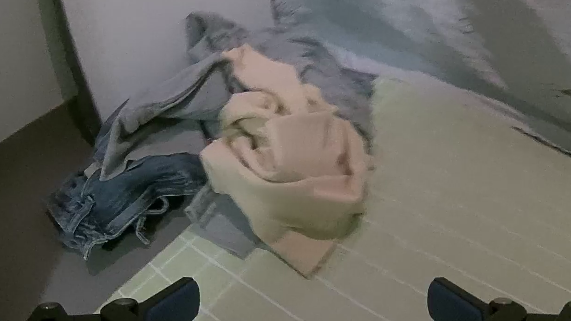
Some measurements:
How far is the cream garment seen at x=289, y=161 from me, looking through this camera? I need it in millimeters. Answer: 311 mm
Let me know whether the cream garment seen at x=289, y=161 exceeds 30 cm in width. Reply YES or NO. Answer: NO
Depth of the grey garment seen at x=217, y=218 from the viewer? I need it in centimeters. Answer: 37.1 cm
